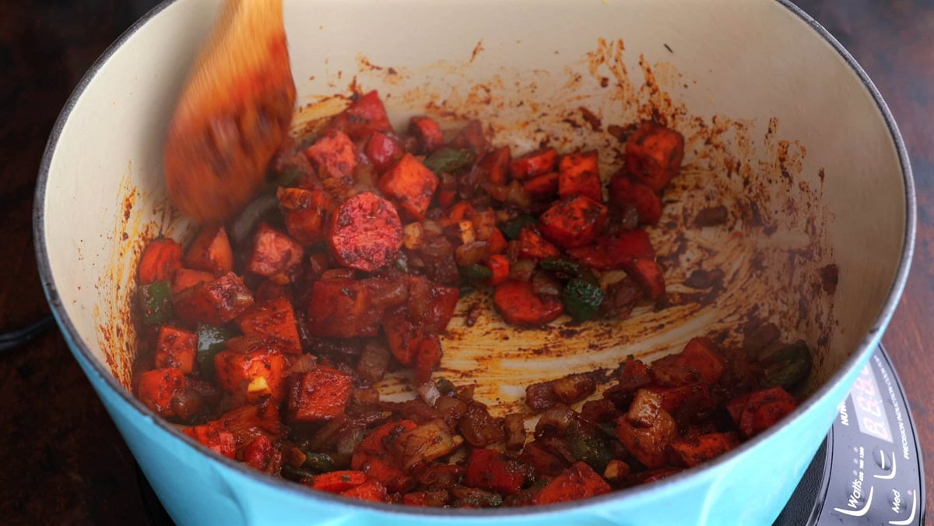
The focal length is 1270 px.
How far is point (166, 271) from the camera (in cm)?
53.6
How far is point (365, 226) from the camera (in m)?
0.553
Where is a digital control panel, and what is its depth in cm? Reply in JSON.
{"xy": [872, 455], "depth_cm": 49.5}
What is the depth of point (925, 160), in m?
0.593
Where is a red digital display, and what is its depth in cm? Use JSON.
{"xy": [869, 406], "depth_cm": 50.9}
